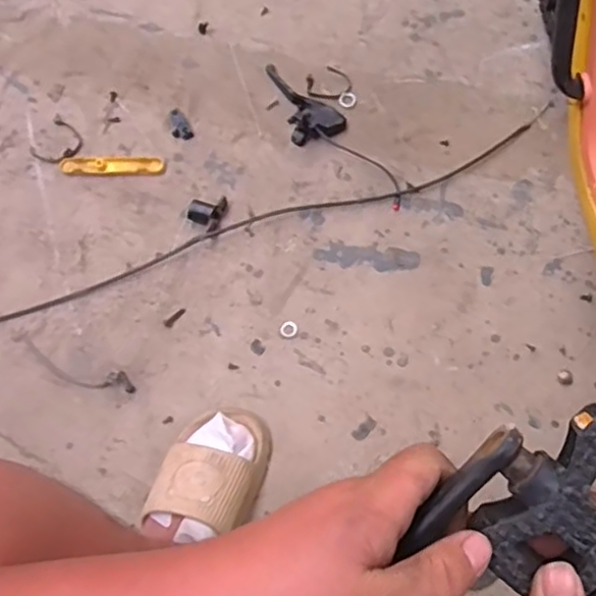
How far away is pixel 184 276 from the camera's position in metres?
0.957

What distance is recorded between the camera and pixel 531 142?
986 millimetres

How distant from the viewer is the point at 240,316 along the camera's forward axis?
93.1 centimetres

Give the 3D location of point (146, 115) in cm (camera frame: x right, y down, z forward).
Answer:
(-22.2, -27.1, 105.9)

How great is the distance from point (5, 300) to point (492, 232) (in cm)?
69.3

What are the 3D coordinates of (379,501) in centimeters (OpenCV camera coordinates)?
(3.4, 8.4, 26.2)

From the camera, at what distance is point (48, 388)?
91.4 centimetres

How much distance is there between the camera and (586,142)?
0.637 m

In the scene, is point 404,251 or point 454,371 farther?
point 404,251

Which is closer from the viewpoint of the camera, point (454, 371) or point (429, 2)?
point (454, 371)

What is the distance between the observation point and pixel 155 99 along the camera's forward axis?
106.9 centimetres

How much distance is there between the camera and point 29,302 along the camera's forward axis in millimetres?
962

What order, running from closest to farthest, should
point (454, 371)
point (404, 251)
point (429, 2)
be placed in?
point (454, 371), point (404, 251), point (429, 2)

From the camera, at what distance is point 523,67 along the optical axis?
1.031 m

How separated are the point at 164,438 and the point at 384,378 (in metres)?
0.300

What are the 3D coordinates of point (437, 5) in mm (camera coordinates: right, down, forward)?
(233, -469, 1097)

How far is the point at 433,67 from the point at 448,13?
4.22 inches

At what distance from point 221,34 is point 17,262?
475 millimetres

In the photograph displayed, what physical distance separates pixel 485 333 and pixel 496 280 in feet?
0.267

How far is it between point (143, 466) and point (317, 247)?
1.254 ft

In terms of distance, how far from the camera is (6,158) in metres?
1.043

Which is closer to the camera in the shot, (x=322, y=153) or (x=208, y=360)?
(x=208, y=360)

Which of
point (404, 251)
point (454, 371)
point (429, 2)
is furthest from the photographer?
point (429, 2)
